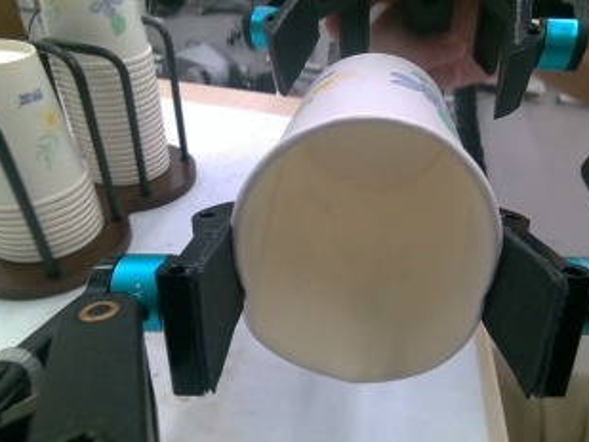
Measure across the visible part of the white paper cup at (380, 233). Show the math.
True size ≈ 5.5 cm
Opposite edges: (266, 155), (481, 303)
Apparent size = √((481 - 266)² + (303 - 155)²) = 261 px
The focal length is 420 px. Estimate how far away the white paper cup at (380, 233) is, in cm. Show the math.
Depth = focal length · true size / apparent size = 420 · 5.5 / 261 = 8.9 cm
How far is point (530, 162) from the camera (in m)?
1.869
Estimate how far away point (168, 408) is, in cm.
21.5
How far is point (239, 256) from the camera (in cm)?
9.3
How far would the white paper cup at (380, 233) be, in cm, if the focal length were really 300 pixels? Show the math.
Depth = focal length · true size / apparent size = 300 · 5.5 / 261 = 6.3 cm
